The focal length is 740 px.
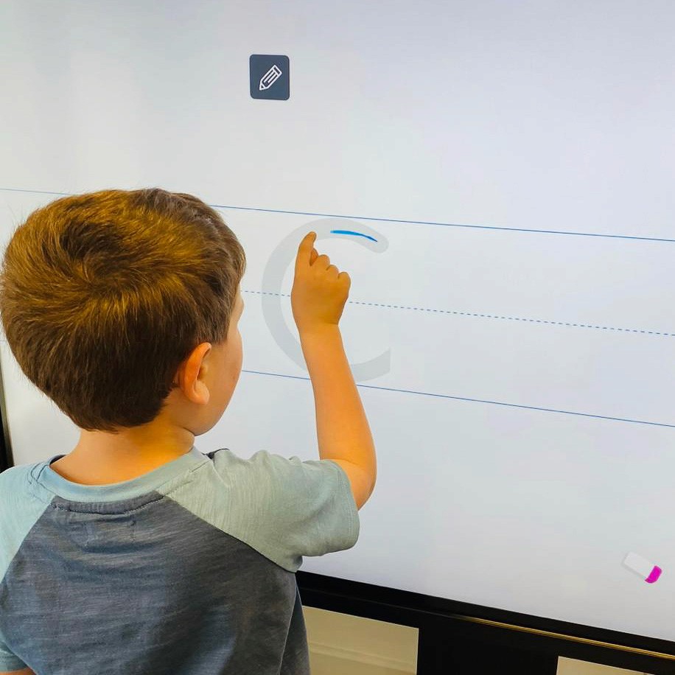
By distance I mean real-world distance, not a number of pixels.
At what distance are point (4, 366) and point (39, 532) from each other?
0.42m

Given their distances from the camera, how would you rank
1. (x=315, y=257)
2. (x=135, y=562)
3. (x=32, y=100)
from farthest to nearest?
1. (x=32, y=100)
2. (x=315, y=257)
3. (x=135, y=562)

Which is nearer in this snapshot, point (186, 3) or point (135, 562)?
point (135, 562)

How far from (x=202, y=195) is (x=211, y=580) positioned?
390mm

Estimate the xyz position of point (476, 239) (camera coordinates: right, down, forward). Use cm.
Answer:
(12, -9, 67)

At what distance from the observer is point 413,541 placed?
793mm

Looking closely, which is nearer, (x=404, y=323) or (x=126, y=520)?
(x=126, y=520)

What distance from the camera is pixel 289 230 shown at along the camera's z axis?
72 cm

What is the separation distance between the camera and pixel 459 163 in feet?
2.14

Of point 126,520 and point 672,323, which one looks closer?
point 126,520

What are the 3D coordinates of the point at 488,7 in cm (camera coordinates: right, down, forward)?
(12, -27, 61)

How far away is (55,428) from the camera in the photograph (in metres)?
0.87

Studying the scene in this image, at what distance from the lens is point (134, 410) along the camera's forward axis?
19.4 inches

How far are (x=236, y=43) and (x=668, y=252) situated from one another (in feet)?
1.39

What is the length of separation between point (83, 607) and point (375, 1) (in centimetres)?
52

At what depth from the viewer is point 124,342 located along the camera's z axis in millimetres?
459

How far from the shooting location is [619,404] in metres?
0.68

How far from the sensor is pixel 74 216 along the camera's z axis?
0.46 meters

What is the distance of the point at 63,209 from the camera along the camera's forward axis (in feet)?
1.55

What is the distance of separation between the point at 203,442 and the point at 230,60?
1.34 ft

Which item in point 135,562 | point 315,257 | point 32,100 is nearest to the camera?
point 135,562

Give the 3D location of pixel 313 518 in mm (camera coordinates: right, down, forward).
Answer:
(-17, 128, 525)

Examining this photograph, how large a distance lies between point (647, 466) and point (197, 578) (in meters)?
0.44
